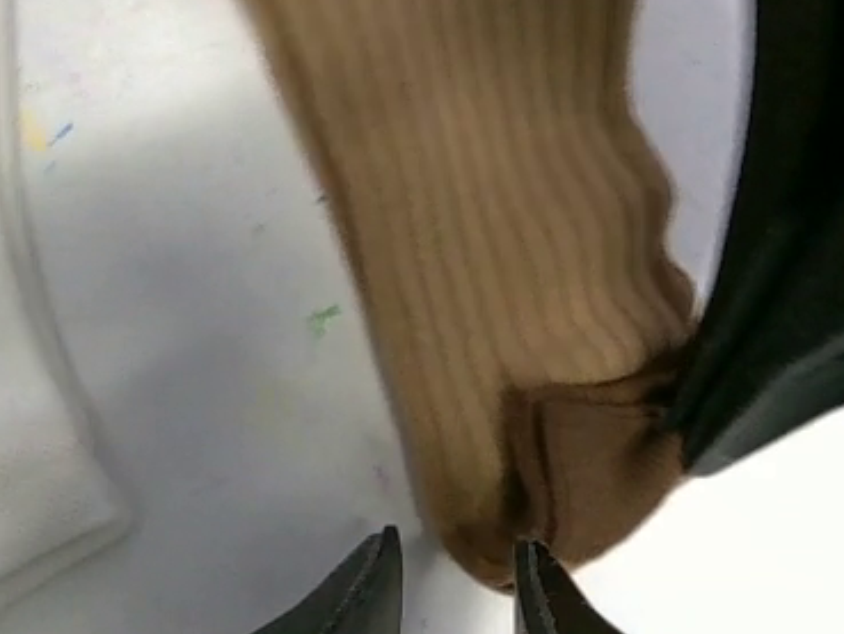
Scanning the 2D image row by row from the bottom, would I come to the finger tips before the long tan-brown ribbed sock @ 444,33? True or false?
true
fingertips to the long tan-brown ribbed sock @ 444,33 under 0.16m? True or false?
true
